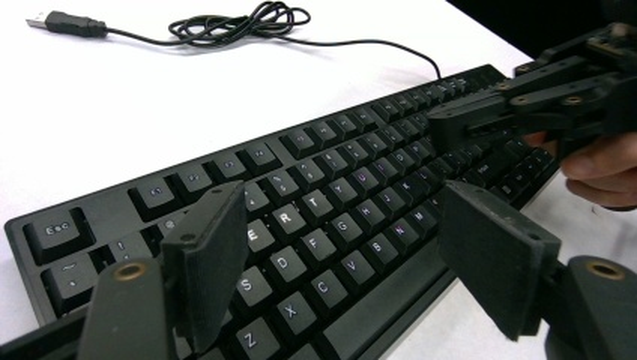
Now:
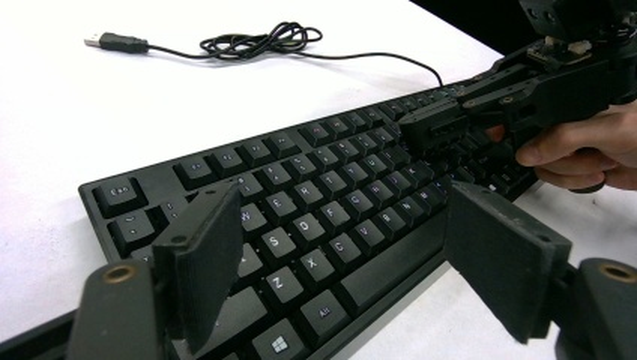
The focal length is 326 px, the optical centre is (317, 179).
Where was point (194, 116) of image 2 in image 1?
[160, 118]
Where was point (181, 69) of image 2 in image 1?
[146, 59]
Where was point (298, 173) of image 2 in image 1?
[277, 194]
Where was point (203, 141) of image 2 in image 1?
[169, 150]
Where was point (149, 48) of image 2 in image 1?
[107, 32]
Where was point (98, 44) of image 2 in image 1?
[44, 25]
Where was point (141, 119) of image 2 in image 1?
[96, 123]
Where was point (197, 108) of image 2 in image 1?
[164, 108]
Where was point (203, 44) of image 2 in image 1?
[172, 27]
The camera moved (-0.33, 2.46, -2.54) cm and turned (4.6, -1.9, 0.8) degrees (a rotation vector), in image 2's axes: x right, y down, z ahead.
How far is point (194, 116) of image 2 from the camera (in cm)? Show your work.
In image 1: (160, 118)
Lens distortion: small
With the camera's turn undone = (160, 118) rotated by (-4.6, 1.9, -0.8) degrees = (174, 148)
Parallax in y = 148 - 116 = 32 px
Pixels from centre = 148 - 179 = -31 px
Depth = (focal length · move down - pixels from centre · move ahead) / parallax = (326 · 2.46 - (-31) · (-2.54)) / 32 = (801.96 - 78.74) / 32 = 723.22 / 32 = 22.6 cm
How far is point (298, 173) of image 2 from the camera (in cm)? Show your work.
In image 1: (277, 194)
Lens distortion: small
With the camera's turn undone = (277, 194) rotated by (-4.6, 1.9, -0.8) degrees = (288, 221)
Parallax in y = 221 - 173 = 48 px
Pixels from centre = 221 - 179 = 42 px
Depth = (focal length · move down - pixels from centre · move ahead) / parallax = (326 · 2.46 - 42 · (-2.54)) / 48 = (801.96 - (-106.68)) / 48 = 908.64 / 48 = 18.9 cm
